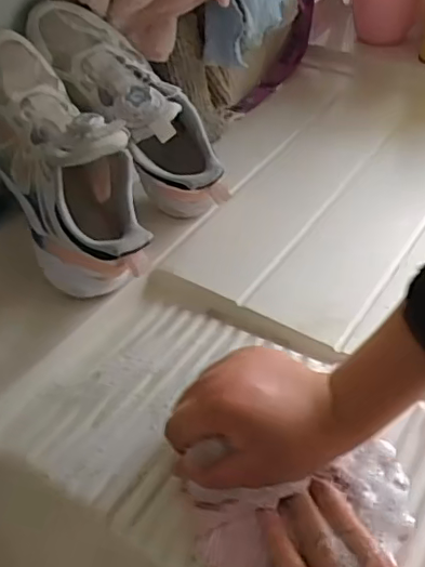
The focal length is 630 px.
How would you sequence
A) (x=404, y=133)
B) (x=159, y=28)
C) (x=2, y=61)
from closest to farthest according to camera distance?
(x=2, y=61) → (x=159, y=28) → (x=404, y=133)

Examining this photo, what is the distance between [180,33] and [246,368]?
382 millimetres

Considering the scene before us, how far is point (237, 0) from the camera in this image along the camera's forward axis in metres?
0.60

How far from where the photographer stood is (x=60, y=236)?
0.53 metres

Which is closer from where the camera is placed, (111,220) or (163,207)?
(111,220)

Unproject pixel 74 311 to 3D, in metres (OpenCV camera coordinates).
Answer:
(-0.120, 0.024, 0.556)

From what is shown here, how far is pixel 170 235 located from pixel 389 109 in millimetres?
332

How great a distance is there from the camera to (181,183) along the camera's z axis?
577 mm

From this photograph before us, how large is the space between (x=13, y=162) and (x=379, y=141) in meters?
0.42

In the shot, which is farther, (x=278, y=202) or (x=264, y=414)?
(x=278, y=202)

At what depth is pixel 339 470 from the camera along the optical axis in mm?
437

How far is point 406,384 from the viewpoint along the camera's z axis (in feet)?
1.27

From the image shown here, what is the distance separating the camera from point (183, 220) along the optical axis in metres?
0.63

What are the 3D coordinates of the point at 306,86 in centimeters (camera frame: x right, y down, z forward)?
(12.5, -26.3, 82.4)

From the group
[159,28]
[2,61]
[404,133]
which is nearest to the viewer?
[2,61]

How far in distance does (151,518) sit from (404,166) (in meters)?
0.49

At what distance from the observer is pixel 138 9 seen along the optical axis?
0.60 meters

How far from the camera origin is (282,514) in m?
0.41

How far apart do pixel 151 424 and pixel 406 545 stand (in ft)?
0.66

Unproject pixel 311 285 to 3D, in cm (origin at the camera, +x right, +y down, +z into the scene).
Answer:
(9.1, 0.2, 57.0)

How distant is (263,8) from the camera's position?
0.62 meters

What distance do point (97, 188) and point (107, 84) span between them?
9.2 cm
